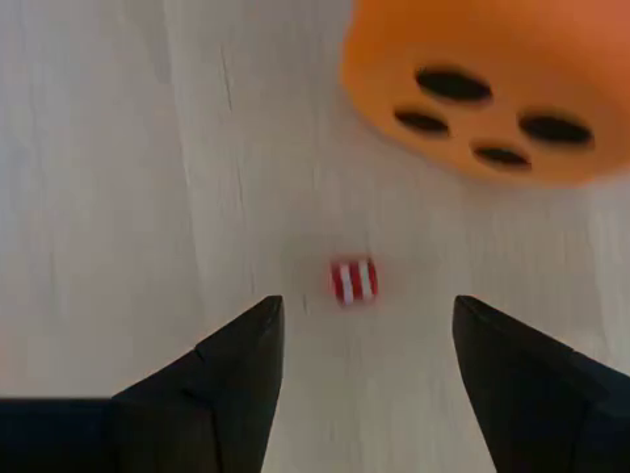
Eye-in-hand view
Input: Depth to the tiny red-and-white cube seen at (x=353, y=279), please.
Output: 15.8 centimeters.
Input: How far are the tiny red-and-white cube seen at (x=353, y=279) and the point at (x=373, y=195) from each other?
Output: 3.3 centimeters.
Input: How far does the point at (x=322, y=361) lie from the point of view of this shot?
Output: 15.5 centimeters.
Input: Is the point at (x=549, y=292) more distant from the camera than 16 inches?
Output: No.
